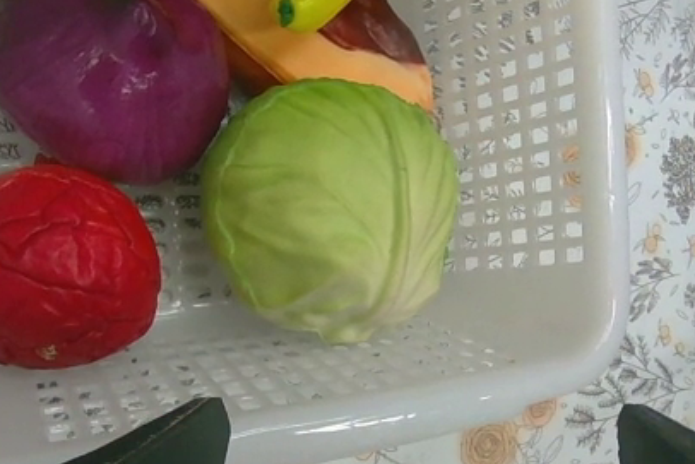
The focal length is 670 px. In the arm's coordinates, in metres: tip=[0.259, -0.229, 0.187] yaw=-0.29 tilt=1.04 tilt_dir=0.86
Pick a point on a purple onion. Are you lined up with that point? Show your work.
Purple onion: at (103, 55)
Going straight down, the gripper lands at: (291, 397)
Gap right in the picture ≈ -0.051 m
Gap up in the picture ≈ 0.103 m
Picture right, in the arm's axes = (cos(yaw), sin(yaw)) = (cos(-0.29), sin(-0.29)) = (0.958, -0.286)
Picture up, in the arm's axes = (-sin(yaw), cos(yaw)) = (0.286, 0.958)
Move = gap right * picture right + gap up * picture up = -0.051 * (0.958, -0.286) + 0.103 * (0.286, 0.958) = (-0.019, 0.113) m
New position = tip + move = (0.259, -0.229) + (-0.019, 0.113) = (0.240, -0.116) m
Length of the move = sqrt((-0.019)^2 + 0.113^2) = 0.115 m
Lined up (within 0.02 m)? 0.115 >= 0.02, so no
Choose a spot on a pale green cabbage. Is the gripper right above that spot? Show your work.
Pale green cabbage: at (331, 178)
Going straight down, the gripper lands at: (291, 397)
Gap right in the picture ≈ 0.014 m
Gap up in the picture ≈ 0.070 m
Picture right, in the arm's axes = (cos(yaw), sin(yaw)) = (cos(-0.29), sin(-0.29)) = (0.958, -0.286)
Picture up, in the arm's axes = (-sin(yaw), cos(yaw)) = (0.286, 0.958)
Move = gap right * picture right + gap up * picture up = 0.014 * (0.958, -0.286) + 0.070 * (0.286, 0.958) = (0.033, 0.063) m
New position = tip + move = (0.259, -0.229) + (0.033, 0.063) = (0.292, -0.166) m
Length of the move = sqrt(0.033^2 + 0.063^2) = 0.071 m
Lined up (within 0.02 m)? 0.071 >= 0.02, so no
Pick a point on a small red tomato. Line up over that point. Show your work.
Small red tomato: at (41, 259)
Going straight down, the gripper lands at: (291, 397)
Gap right in the picture ≈ -0.067 m
Gap up in the picture ≈ 0.039 m
Picture right, in the arm's axes = (cos(yaw), sin(yaw)) = (cos(-0.29), sin(-0.29)) = (0.958, -0.286)
Picture up, in the arm's axes = (-sin(yaw), cos(yaw)) = (0.286, 0.958)
Move = gap right * picture right + gap up * picture up = -0.067 * (0.958, -0.286) + 0.039 * (0.286, 0.958) = (-0.053, 0.057) m
New position = tip + move = (0.259, -0.229) + (-0.053, 0.057) = (0.206, -0.172) m
Length of the move = sqrt((-0.053)^2 + 0.057^2) = 0.078 m
Lined up before moving (within 0.02 m)? 0.078 >= 0.02, so no
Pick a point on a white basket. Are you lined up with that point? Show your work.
White basket: at (521, 327)
Going straight down, the gripper lands at: (291, 397)
Gap right in the picture ≈ 0.110 m
Gap up in the picture ≈ 0.024 m
Picture right, in the arm's axes = (cos(yaw), sin(yaw)) = (cos(-0.29), sin(-0.29)) = (0.958, -0.286)
Picture up, in the arm's axes = (-sin(yaw), cos(yaw)) = (0.286, 0.958)
Move = gap right * picture right + gap up * picture up = 0.110 * (0.958, -0.286) + 0.024 * (0.286, 0.958) = (0.112, -0.008) m
New position = tip + move = (0.259, -0.229) + (0.112, -0.008) = (0.371, -0.237) m
Length of the move = sqrt(0.112^2 + (-0.008)^2) = 0.112 m
Lined up (within 0.02 m)? 0.112 >= 0.02, so no
